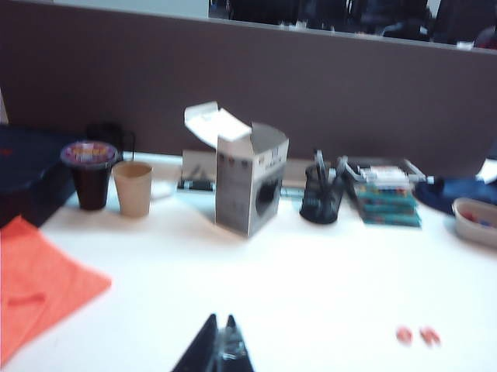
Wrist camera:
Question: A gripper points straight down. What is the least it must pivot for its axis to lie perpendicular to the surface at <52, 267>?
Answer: About 0 degrees

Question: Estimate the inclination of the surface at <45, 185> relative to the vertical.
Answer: About 0 degrees

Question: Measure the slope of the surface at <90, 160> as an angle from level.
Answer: About 10 degrees

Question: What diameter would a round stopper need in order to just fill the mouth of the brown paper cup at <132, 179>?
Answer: About 6.2 cm

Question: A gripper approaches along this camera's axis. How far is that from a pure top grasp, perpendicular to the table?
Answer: About 62 degrees

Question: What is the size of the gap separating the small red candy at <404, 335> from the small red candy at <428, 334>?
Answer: About 1.5 cm

